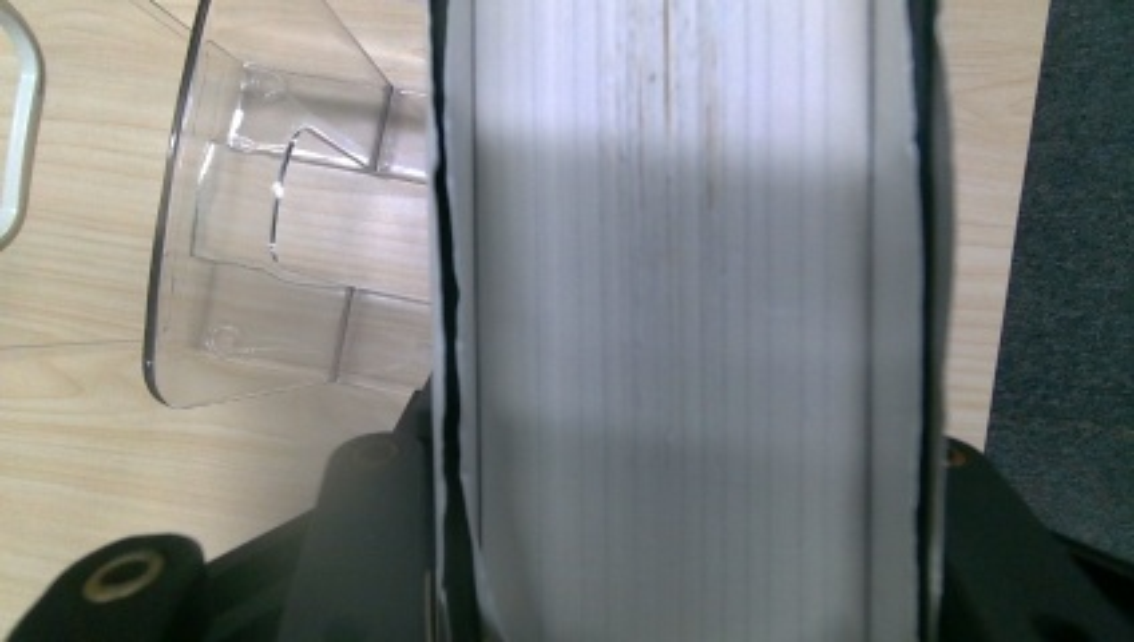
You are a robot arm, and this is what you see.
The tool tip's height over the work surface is 0.16 meters.
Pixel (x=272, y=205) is 0.00 meters above the work surface.
